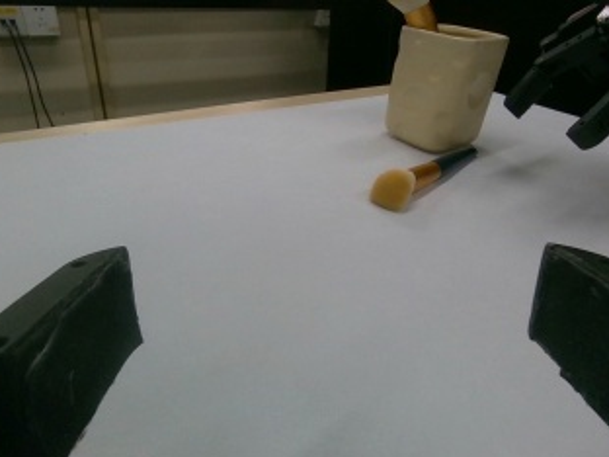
estimated depth of the makeup brush at pixel [399, 182] ... 317 mm
the cup_width ... 94 mm
the cup distance from lens ... 379 mm
